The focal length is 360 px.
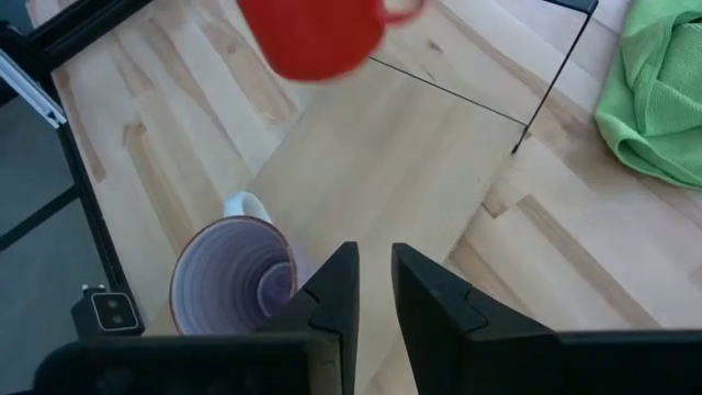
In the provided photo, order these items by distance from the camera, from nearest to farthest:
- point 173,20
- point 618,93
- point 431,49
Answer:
point 618,93 → point 431,49 → point 173,20

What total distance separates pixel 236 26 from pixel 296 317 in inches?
20.71

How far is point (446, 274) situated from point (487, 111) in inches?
11.25

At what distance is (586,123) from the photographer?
35.4 centimetres

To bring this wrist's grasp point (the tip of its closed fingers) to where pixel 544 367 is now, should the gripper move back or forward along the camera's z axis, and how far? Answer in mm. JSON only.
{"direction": "back", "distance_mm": 68}

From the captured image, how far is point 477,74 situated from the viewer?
1.299 feet

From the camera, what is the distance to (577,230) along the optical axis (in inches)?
12.78

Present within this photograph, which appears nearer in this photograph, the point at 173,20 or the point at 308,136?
the point at 308,136

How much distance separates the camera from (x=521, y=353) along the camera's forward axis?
0.150 ft

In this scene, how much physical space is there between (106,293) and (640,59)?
0.570 meters

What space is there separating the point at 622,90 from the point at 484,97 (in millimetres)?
126

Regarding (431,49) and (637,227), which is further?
(431,49)

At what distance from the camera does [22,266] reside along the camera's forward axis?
1491mm

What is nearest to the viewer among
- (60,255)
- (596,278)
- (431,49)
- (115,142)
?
(596,278)

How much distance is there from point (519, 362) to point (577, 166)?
14.16 inches

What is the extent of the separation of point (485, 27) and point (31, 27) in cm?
70.0

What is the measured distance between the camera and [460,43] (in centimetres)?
41.4

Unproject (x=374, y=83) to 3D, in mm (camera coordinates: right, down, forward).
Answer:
(24, -115, 364)

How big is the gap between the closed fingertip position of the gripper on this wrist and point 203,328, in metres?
0.172

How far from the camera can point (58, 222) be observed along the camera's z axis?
5.003ft

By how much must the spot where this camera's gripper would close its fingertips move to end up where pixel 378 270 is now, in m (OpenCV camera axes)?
(0.013, 0.045, 0.197)

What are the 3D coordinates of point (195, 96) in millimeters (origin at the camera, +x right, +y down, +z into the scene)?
(-206, -133, 471)

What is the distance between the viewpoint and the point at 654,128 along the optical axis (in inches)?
12.55

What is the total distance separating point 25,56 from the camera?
518mm

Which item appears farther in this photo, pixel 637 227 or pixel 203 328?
pixel 637 227

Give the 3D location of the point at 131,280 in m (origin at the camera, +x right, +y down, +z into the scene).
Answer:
(-0.251, 0.095, 0.404)

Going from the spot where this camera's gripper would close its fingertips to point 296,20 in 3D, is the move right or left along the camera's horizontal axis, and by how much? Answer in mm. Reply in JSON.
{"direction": "left", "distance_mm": 40}
